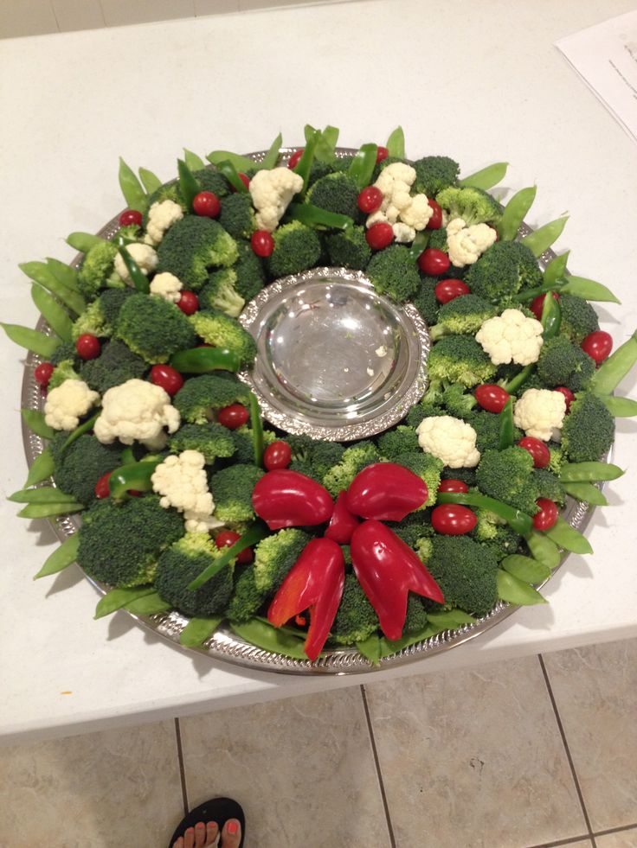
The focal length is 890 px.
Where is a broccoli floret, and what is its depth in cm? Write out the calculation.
Location: (126, 539)
Edge pixels: (80, 564), (176, 512)
Size in the image = √((176 − 80)² + (564 − 512)²) = 109 px
Physical size ≈ 8.3 cm
Depth = focal length × physical size ÷ size in the image = 890 × 8.3 ÷ 109 = 67.8 cm
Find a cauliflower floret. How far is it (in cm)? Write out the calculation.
Location: (137, 415)
Edge pixels: (99, 416), (178, 413)
Size in the image = √((178 − 99)² + (416 − 413)²) = 79 px
Physical size ≈ 6.0 cm
Depth = focal length × physical size ÷ size in the image = 890 × 6.0 ÷ 79 = 67.6 cm
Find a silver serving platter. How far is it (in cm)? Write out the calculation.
Location: (225, 636)
Edge pixels: (22, 398), (446, 649)
Size in the image = √((446 − 22)² + (649 − 398)²) = 493 px
Physical size ≈ 38.0 cm
Depth = focal length × physical size ÷ size in the image = 890 × 38.0 ÷ 493 = 68.6 cm
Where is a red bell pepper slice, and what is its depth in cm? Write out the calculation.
Location: (389, 575)
Edge pixels: (366, 521), (402, 634)
Size in the image = √((402 − 366)² + (634 − 521)²) = 119 px
Physical size ≈ 8.9 cm
Depth = focal length × physical size ÷ size in the image = 890 × 8.9 ÷ 119 = 66.6 cm
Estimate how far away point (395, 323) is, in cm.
79.5
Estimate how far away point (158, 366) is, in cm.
71.4
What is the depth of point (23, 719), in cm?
71.2
